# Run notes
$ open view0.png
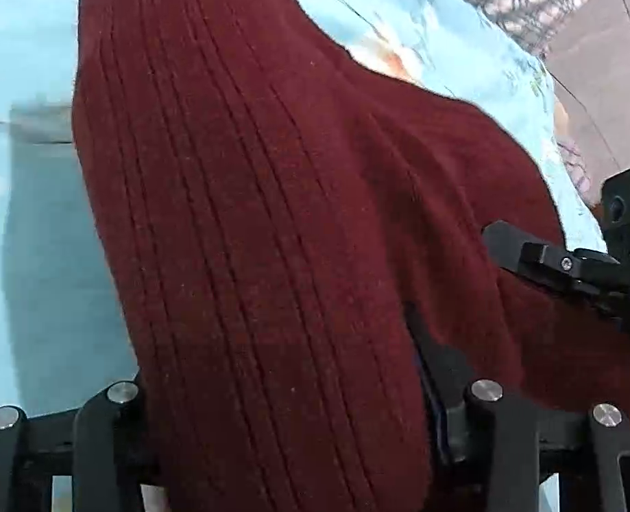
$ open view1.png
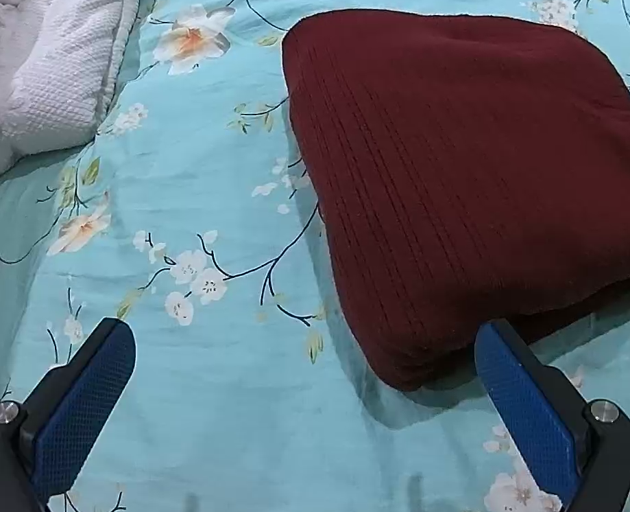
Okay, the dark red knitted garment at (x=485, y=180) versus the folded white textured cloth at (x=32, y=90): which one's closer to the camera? the dark red knitted garment
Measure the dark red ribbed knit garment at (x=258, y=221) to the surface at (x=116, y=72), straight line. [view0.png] 5.5 cm
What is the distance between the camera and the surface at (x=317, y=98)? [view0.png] 10.7 cm
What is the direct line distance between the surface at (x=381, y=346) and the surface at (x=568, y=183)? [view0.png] 71.3 cm
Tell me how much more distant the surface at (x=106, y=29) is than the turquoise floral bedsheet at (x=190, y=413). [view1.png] 18.4 cm
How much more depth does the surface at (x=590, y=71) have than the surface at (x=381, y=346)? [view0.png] 106.9 cm
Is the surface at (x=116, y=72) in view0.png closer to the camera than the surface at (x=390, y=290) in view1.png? yes
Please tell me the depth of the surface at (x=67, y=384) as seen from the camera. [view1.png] 8.1 cm
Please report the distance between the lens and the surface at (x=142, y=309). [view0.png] 8.2 cm
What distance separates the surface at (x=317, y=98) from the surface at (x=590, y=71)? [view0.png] 154.0 cm
